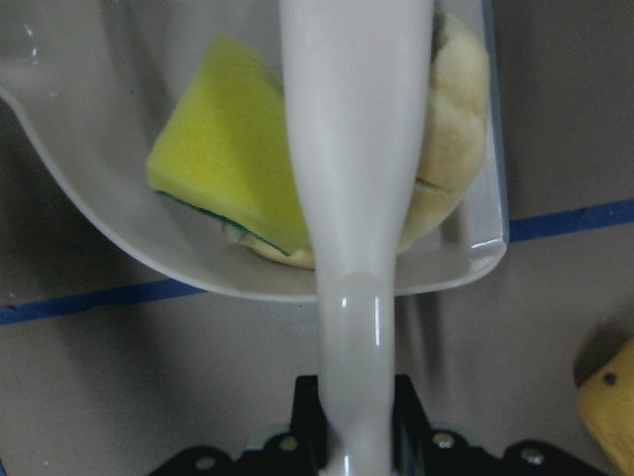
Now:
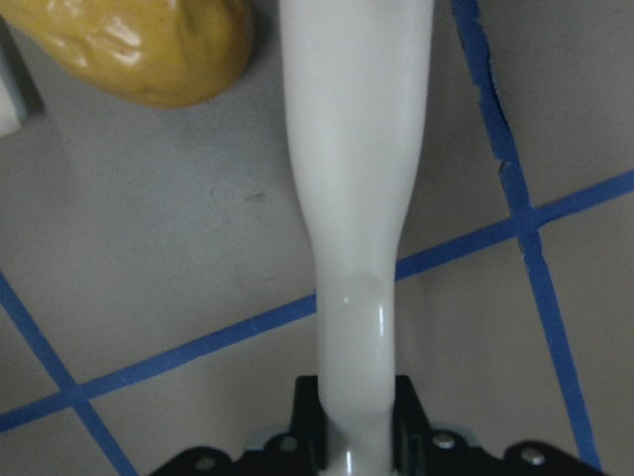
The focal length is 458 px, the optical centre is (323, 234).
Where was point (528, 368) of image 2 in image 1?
out of view
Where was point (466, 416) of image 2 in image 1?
out of view
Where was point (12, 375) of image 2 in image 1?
out of view
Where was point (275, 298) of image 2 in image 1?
out of view
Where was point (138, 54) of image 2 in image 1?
out of view
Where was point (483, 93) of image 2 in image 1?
out of view
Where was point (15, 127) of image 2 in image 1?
hidden
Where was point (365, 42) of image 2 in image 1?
moved
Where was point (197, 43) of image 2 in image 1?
out of view
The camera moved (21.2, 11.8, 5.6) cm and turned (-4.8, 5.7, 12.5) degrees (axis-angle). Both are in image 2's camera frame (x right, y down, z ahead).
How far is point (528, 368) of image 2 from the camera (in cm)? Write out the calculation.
In image 1: out of view, so can't triangulate
Estimated depth ≈ 23.3 cm
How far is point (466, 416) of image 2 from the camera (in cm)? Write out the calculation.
In image 1: out of view, so can't triangulate
Estimated depth ≈ 24.2 cm
